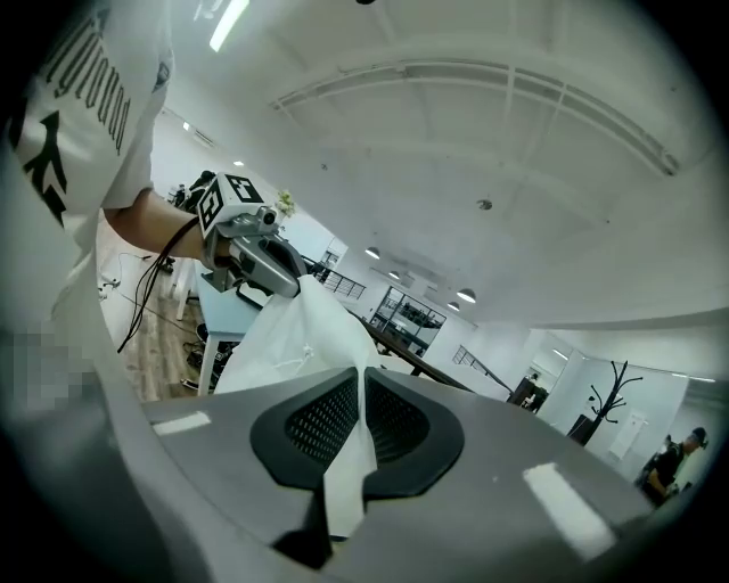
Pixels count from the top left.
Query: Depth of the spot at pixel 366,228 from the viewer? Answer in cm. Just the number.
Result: 583
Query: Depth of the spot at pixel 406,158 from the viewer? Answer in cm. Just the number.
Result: 268
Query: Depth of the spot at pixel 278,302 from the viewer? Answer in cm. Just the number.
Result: 21
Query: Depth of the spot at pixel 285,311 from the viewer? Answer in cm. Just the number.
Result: 19
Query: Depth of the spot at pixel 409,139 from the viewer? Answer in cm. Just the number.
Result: 224
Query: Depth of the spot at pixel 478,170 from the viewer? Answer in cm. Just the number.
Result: 204
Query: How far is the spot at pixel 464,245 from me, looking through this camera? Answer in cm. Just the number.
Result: 393
